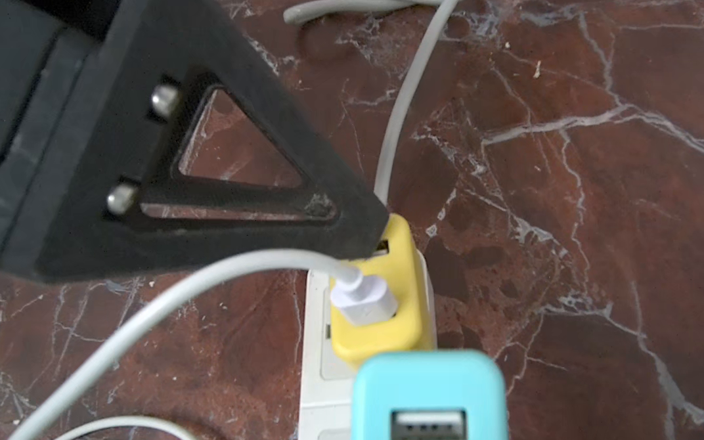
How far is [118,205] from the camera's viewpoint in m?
0.10

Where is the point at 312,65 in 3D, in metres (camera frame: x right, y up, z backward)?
(-0.022, 0.090, -0.283)

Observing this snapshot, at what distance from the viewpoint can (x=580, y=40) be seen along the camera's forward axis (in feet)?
0.79

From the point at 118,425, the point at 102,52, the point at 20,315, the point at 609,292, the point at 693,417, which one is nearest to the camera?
the point at 102,52

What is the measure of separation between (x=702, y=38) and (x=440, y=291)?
205mm

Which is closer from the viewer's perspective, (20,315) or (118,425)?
(118,425)

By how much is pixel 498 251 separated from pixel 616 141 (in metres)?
0.09

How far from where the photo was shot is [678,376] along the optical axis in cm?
15.8

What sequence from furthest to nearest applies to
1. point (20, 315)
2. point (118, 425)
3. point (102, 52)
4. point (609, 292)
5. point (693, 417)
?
point (20, 315) → point (118, 425) → point (609, 292) → point (693, 417) → point (102, 52)

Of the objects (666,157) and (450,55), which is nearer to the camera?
(666,157)

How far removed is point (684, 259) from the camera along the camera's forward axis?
17.6cm

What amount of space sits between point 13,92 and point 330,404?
0.395 ft

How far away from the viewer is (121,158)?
97 mm

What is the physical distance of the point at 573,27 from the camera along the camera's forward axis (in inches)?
9.73

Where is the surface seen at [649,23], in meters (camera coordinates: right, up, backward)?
(0.177, 0.109, -0.235)

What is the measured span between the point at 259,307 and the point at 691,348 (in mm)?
190

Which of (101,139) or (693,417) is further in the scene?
(693,417)

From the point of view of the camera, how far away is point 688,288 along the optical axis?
0.17 meters

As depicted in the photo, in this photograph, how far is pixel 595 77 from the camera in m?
0.23

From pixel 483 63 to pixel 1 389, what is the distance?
0.28 metres

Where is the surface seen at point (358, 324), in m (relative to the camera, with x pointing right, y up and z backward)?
(0.003, -0.027, -0.125)

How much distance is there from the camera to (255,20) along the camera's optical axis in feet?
1.03
